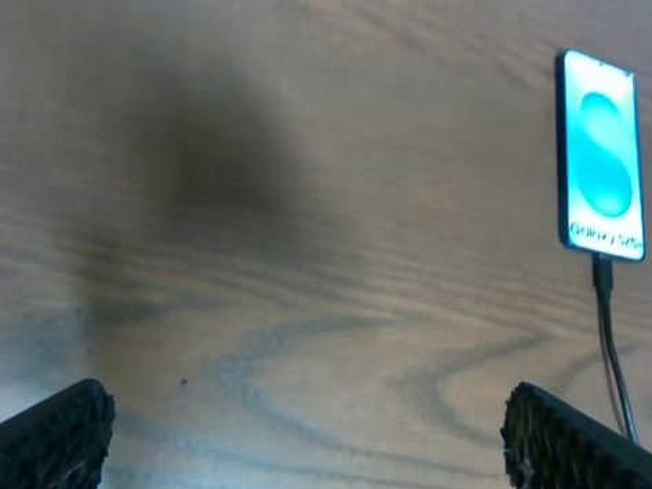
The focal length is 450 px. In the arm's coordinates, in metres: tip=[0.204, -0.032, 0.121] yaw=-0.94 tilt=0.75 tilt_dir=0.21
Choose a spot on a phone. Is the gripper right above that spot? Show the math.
Phone: pixel (598, 132)
Going straight down, the gripper lands at: (213, 373)
Offset right in the picture ≈ 0.273 m
Offset up in the picture ≈ 0.171 m
Picture right, in the arm's axes = (cos(yaw), sin(yaw)) = (cos(-0.94), sin(-0.94)) = (0.590, -0.808)
Picture up, in the arm's axes = (-sin(yaw), cos(yaw)) = (0.808, 0.590)
Move = offset right · picture right + offset up · picture up = 0.273 · (0.590, -0.808) + 0.171 · (0.808, 0.590) = (0.299, -0.120) m
Goal = tip + move = (0.204, -0.032) + (0.299, -0.120) = (0.503, -0.152) m
Length of the move = √(0.299² + (-0.120)²) = 0.322 m
Lined up (within 0.02 m)? 0.322 ≥ 0.02, so no
